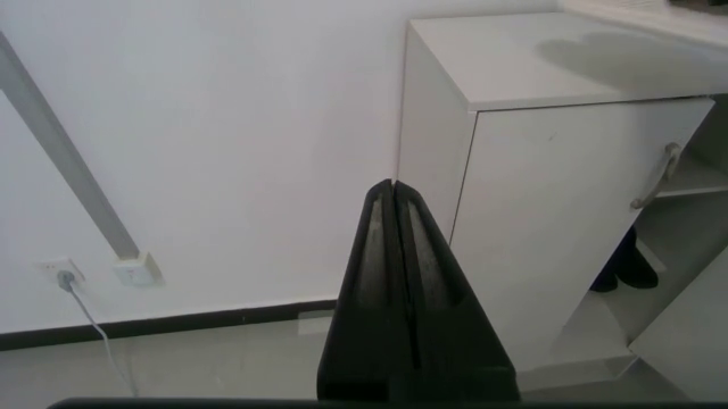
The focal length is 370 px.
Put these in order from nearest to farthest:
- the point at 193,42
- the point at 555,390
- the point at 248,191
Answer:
the point at 193,42 < the point at 248,191 < the point at 555,390

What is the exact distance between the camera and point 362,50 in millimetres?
468

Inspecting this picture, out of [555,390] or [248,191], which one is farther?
[555,390]

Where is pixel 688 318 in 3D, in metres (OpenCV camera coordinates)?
(0.493, 0.168, 0.554)

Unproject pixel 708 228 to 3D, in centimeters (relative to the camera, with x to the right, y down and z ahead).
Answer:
(48.9, 3.1, 51.9)

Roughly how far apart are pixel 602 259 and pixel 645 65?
8.84 inches

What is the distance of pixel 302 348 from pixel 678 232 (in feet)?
2.28

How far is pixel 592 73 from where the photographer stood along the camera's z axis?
0.975 feet

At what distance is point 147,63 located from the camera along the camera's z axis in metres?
0.44

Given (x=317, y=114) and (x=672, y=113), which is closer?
(x=672, y=113)

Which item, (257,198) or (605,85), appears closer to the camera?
(605,85)

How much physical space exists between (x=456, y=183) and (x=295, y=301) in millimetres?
560

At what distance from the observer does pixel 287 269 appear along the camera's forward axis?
2.345 feet

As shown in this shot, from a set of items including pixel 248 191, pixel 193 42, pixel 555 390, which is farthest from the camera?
pixel 555 390

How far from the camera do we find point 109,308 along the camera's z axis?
2.365 ft

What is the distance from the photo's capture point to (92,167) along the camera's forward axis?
521 millimetres

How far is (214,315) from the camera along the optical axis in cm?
76.6

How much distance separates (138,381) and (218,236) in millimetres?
367

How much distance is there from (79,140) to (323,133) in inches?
12.82

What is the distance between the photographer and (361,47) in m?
0.47

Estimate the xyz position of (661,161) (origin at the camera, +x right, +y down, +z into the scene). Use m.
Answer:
(0.272, -0.041, 0.334)

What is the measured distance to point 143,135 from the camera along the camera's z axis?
1.644ft

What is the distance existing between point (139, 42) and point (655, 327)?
85.3 cm
